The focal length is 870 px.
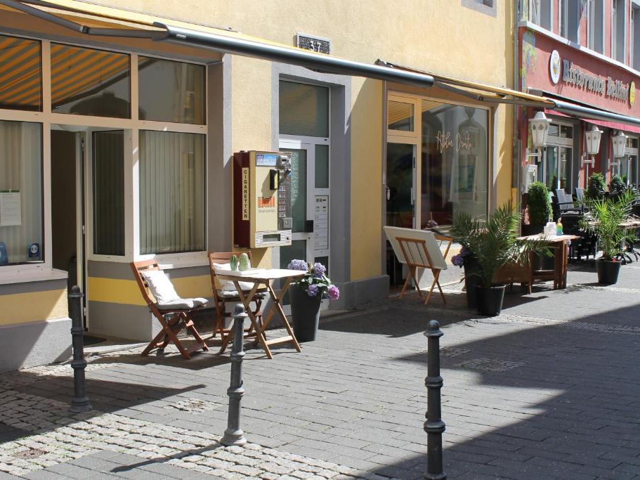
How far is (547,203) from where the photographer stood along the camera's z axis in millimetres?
15684

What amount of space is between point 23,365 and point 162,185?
96.9 inches

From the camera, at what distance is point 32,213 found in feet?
25.9

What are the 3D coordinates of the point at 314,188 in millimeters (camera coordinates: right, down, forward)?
(-71, -643, 10914)

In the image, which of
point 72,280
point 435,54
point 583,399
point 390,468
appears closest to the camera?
point 390,468

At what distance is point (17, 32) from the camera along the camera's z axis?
7.51m

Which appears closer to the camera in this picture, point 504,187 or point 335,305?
point 335,305

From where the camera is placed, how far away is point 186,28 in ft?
21.7

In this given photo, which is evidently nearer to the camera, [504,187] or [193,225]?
[193,225]

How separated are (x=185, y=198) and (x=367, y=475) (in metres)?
5.11

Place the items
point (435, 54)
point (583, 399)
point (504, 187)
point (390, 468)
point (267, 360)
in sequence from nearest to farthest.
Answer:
1. point (390, 468)
2. point (583, 399)
3. point (267, 360)
4. point (435, 54)
5. point (504, 187)

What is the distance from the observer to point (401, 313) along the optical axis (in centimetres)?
1080

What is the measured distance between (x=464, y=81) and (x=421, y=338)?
14.0 ft

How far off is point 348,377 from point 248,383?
2.82ft

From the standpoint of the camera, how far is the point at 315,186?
1100 cm

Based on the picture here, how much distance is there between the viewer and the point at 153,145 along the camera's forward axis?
894 centimetres

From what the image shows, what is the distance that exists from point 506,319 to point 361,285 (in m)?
2.04

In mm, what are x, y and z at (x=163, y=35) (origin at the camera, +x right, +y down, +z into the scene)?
(-1116, -1456, 6192)

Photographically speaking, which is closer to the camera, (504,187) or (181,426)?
(181,426)

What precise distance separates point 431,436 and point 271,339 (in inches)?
185

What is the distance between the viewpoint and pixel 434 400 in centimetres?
445

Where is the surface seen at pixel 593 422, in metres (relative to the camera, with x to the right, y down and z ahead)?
(1.84, 1.23, 5.86)

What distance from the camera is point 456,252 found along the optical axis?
547 inches
